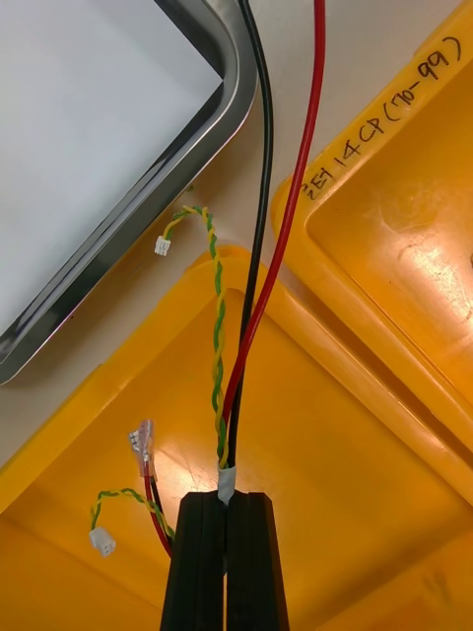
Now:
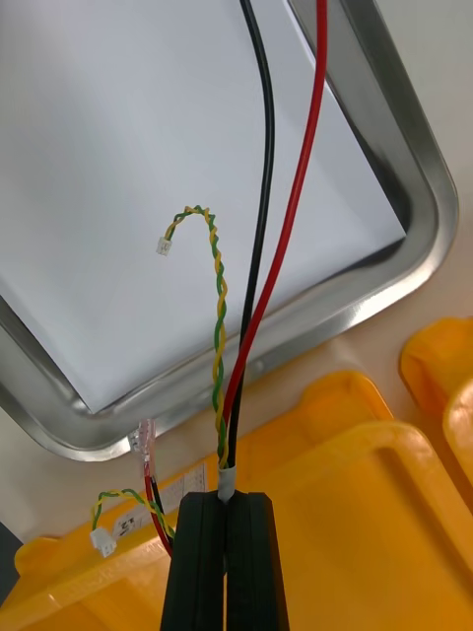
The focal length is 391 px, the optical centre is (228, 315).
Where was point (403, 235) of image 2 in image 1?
[220, 80]
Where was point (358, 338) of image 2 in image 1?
[223, 208]
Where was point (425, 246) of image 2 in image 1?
[237, 83]
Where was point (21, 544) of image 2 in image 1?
out of view
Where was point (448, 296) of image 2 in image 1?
[299, 141]
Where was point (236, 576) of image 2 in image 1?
on the gripper
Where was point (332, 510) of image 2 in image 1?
[258, 394]
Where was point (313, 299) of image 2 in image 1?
[159, 173]
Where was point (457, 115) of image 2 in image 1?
out of view
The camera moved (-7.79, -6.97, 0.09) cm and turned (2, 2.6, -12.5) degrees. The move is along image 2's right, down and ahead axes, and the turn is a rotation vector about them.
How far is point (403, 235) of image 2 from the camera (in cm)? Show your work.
In image 1: (220, 80)
Lens distortion: small
With the camera's turn undone = (220, 80) rotated by (-2, -2.6, 12.5) degrees = (251, 100)
Shift in x = 251 − 403 = -152 px
Pixels from centre = 251 − 228 = 23 px
Depth = (focal length × move right − pixels from centre × move ahead) / shift = (391 × (-7.79) − 23 × 0.09) / (-152) = (-3045.89 − 2.07) / (-152) = -3047.96 / (-152) = 20.1 cm
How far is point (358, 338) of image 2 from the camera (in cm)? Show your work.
In image 1: (223, 208)
Lens distortion: small
With the camera's turn undone = (223, 208) rotated by (-2, -2.6, 12.5) degrees = (227, 222)
Shift in x = 227 − 358 = -131 px
Pixels from centre = 227 − 228 = -1 px
Depth = (focal length × move right − pixels from centre × move ahead) / shift = (391 × (-7.79) − (-1) × 0.09) / (-131) = (-3045.89 − (-0.09)) / (-131) = -3045.8 / (-131) = 23.3 cm
